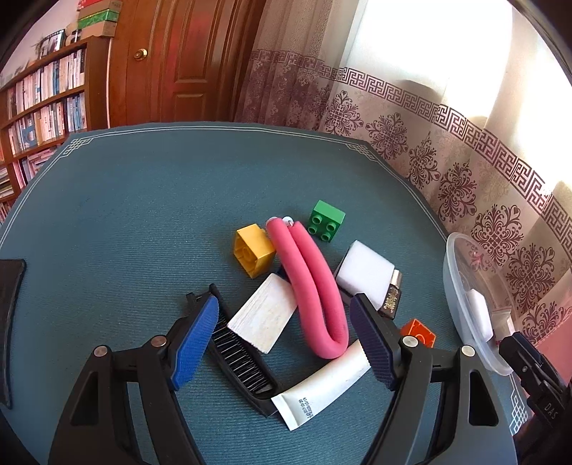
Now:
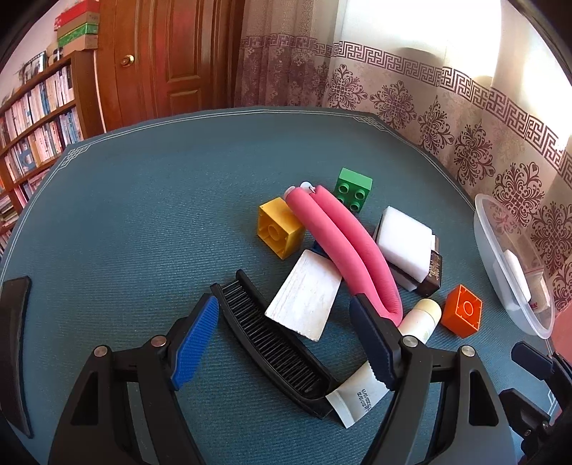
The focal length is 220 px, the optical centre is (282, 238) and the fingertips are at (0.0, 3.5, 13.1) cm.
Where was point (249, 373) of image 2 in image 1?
[211, 371]
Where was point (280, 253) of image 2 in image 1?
[251, 272]
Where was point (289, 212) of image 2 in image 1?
[263, 238]
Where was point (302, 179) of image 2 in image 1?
[282, 207]
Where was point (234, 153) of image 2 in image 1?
[224, 171]
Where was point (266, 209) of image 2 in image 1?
[242, 233]
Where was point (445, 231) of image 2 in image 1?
[414, 265]
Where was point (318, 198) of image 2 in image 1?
[293, 231]
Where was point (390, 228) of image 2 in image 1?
[352, 261]
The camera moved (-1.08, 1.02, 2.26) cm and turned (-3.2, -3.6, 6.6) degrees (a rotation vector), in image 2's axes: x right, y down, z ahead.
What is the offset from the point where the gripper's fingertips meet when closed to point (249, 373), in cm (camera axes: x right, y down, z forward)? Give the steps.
Same point in image 1: (211, 371)
Lens distortion: too large to triangulate
Depth by eye ≈ 10.9 cm
Right of the camera ≈ -1.9 cm
Down from the camera ≈ 7.8 cm
Offset = (right, down, depth) − fingertips = (-1.9, 7.8, 10.9) − (0.0, 3.5, 13.1) = (-1.9, 4.3, -2.2) cm
Between the fingers? no
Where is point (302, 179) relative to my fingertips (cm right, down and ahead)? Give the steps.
Same point in image 1: (282, 207)
Lens distortion: too large to triangulate
Depth by eye ≈ 23.5 cm
Right of the camera ≈ 2.2 cm
Down from the camera ≈ -6.6 cm
Offset = (right, down, depth) − fingertips = (2.2, -6.6, 23.5) − (0.0, 3.5, 13.1) = (2.2, -10.1, 10.4) cm
Between the fingers? no
